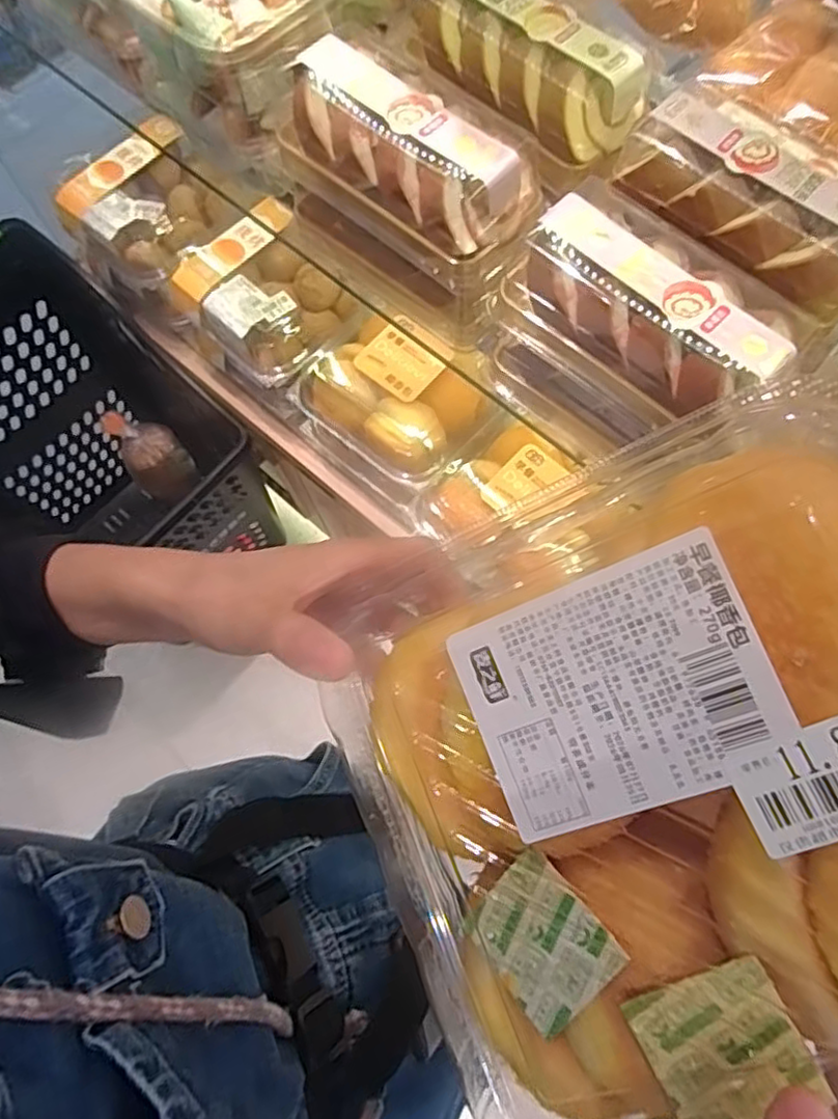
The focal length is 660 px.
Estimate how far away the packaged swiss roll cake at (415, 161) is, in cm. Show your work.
Edge pixels: (291, 66), (522, 227)
Physical size ≈ 20.4 cm
Size in pixels = √((522 - 291)² + (227 - 66)²) = 282 px
Depth = focal length · physical size / size in pixels = 660 · 20.4 / 282 = 47.7 cm
